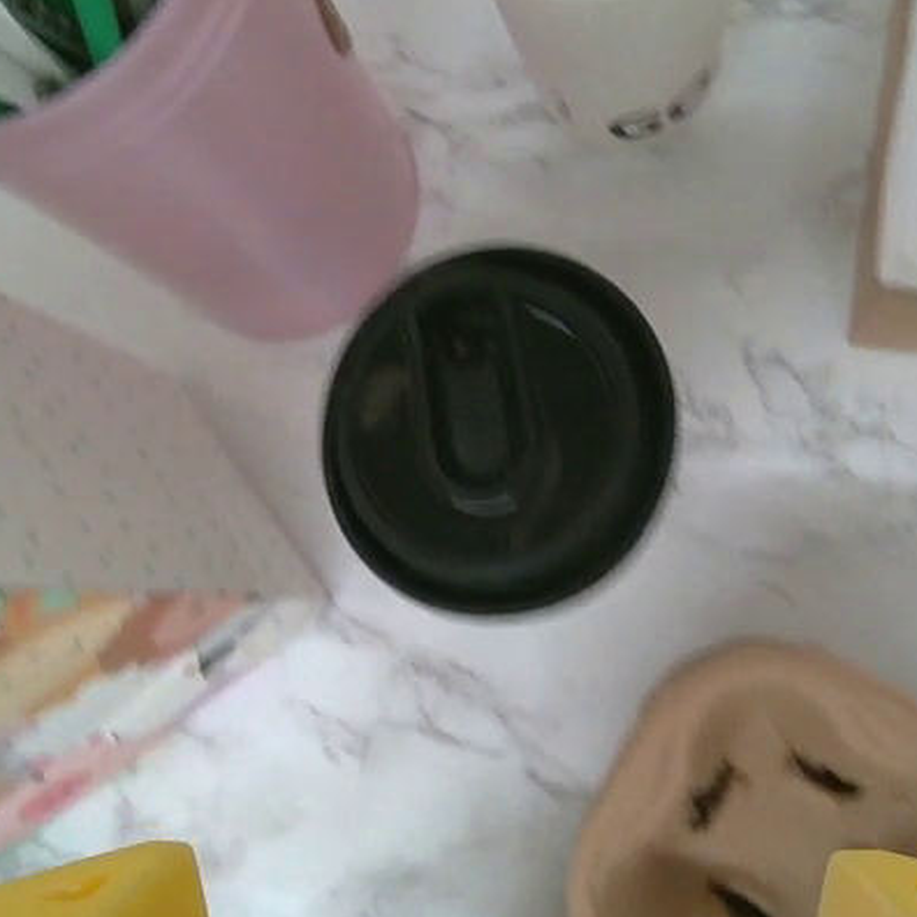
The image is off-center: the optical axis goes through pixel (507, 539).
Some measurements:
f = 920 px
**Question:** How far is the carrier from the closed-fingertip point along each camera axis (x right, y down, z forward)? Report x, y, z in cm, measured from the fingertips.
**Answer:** (8.3, 6.6, 17.8)

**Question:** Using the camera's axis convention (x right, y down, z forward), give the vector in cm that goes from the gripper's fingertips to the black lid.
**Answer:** (-0.2, -5.4, 11.3)

